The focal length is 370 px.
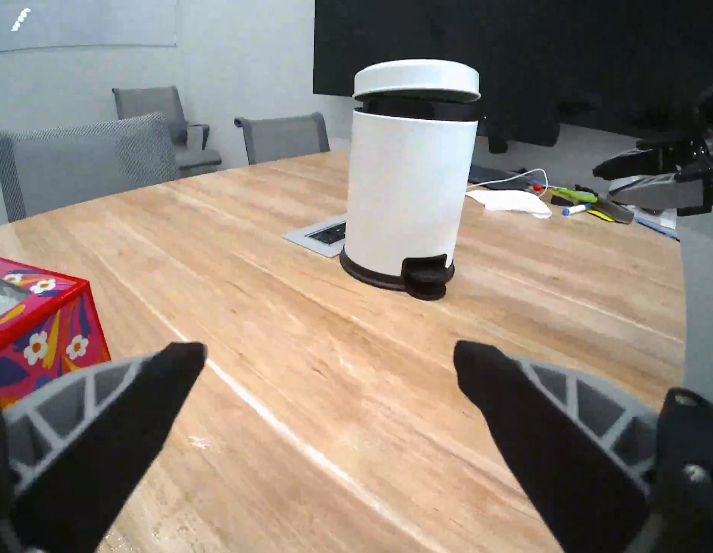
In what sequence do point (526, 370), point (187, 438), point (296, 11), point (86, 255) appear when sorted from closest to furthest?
point (526, 370)
point (187, 438)
point (86, 255)
point (296, 11)

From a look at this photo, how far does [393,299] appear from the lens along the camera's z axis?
50.5 centimetres

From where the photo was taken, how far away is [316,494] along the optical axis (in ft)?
0.868

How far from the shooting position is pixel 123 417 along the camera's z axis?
7.1 cm

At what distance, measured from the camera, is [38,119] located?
5.834 ft

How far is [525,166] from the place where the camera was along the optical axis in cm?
127.0

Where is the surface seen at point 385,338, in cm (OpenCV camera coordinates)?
(3.5, 7.2, 43.1)

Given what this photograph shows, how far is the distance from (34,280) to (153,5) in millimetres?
2718

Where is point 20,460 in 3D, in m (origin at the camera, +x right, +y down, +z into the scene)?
(-0.060, 0.034, 0.053)

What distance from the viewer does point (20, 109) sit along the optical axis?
1672mm

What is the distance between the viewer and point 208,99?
224.0cm

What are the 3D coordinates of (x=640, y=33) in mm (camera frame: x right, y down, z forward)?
(772, -636, 811)

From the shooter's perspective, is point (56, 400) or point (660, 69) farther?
point (660, 69)

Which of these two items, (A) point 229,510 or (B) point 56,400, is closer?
(B) point 56,400

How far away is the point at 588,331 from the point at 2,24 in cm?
280.9

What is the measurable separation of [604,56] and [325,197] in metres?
0.870

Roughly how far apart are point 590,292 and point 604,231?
362 mm

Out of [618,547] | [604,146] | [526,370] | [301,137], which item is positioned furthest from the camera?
[301,137]

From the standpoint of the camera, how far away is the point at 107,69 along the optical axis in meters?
1.976

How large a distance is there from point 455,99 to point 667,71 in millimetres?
855

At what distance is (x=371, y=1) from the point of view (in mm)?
1241

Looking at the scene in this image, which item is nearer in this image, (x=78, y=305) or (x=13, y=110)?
(x=78, y=305)

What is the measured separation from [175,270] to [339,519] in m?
0.416
